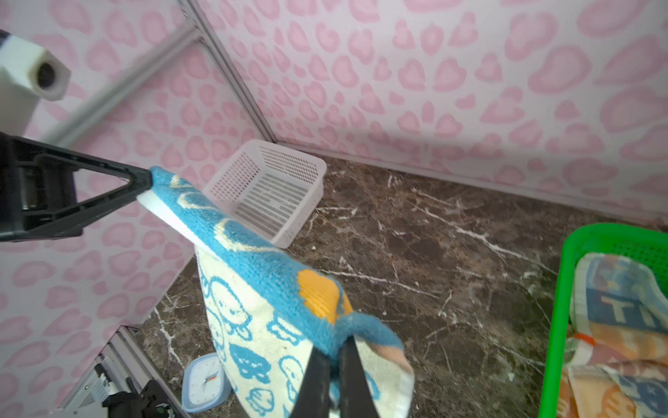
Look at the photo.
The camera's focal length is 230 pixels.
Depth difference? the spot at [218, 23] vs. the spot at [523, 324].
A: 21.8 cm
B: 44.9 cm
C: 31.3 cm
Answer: A: 21.8 cm
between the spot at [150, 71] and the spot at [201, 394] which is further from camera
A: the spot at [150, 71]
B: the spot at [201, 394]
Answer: A: the spot at [150, 71]
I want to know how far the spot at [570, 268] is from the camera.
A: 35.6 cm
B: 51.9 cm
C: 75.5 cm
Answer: A: 35.6 cm
